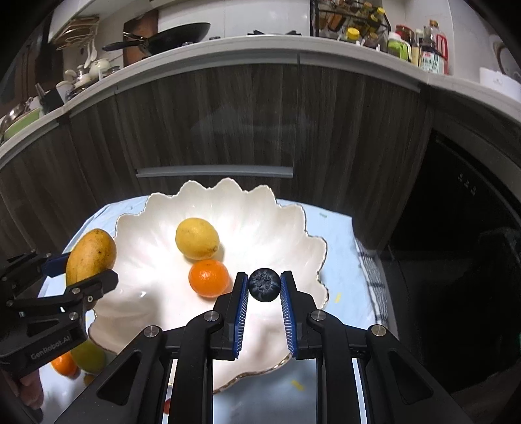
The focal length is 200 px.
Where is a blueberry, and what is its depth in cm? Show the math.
Position in the image: (264, 284)
Edge pixels: (264, 267), (264, 302)
Apparent size = 302 - 267 = 35 px
Real size: about 2.1 cm
Distance from the camera = focal length * real size / apparent size = 200 * 2.1 / 35 = 12.0 cm
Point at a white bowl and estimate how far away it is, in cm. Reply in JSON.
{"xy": [156, 261], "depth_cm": 26.2}
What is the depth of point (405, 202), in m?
0.55
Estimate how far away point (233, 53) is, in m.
0.37
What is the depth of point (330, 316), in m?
0.07
